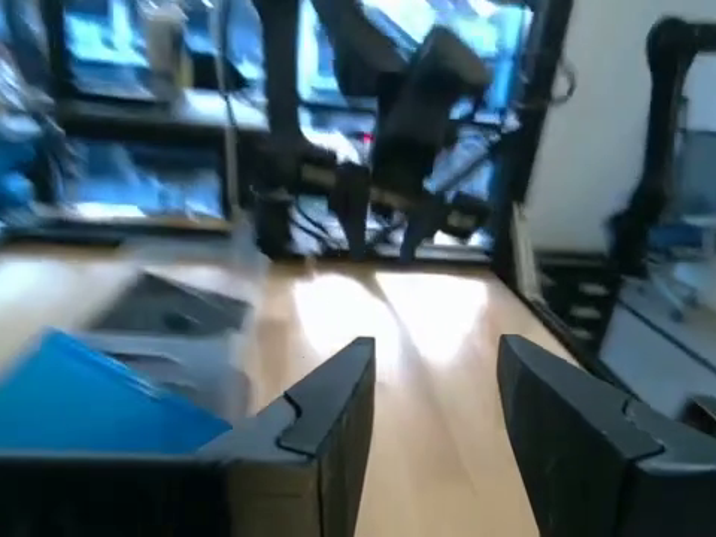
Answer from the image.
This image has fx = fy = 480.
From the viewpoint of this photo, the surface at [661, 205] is 0.765m away.
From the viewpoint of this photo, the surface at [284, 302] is 0.616m away.
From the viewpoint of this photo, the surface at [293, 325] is 0.562m away.
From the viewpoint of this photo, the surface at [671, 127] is 0.731m away.
